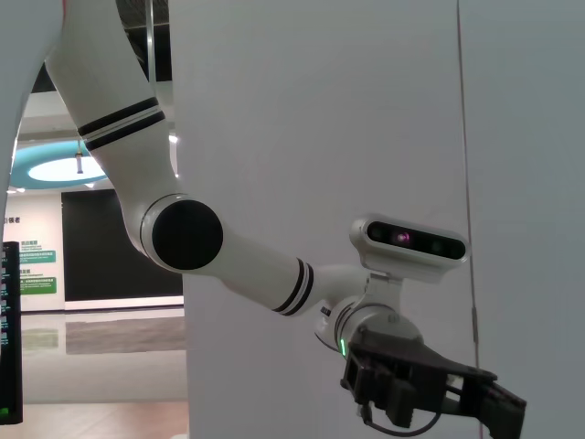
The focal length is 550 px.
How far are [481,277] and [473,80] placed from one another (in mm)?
257

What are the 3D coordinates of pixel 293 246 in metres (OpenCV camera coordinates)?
(-0.007, 0.035, 0.749)

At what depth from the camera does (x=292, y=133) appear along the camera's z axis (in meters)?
0.755

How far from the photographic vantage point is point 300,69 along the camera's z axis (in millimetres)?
756

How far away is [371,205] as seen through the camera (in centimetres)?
74.0

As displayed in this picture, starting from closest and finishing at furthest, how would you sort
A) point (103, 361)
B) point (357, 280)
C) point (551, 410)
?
point (357, 280) < point (551, 410) < point (103, 361)

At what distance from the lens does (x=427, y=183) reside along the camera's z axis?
0.733 meters

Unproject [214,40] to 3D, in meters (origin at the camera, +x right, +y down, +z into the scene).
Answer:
(-0.117, -0.249, 0.770)

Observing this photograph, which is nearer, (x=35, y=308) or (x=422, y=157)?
(x=422, y=157)

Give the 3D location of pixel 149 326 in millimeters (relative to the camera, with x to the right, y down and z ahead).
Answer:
(-1154, 814, 4296)

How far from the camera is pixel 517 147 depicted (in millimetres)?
722

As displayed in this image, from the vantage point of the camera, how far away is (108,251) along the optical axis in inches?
176.38

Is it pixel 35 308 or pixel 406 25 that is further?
pixel 35 308

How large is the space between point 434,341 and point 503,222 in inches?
7.01

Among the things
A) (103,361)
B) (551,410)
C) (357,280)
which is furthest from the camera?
(103,361)

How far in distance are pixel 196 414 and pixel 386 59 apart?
544 millimetres

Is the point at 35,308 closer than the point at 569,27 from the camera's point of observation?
No

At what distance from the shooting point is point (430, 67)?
0.737 metres

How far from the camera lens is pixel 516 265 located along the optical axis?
0.717m

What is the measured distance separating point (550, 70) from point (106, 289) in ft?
13.961

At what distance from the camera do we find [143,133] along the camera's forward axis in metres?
0.423

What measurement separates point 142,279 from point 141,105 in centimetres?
422.1

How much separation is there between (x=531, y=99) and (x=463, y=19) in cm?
13.7
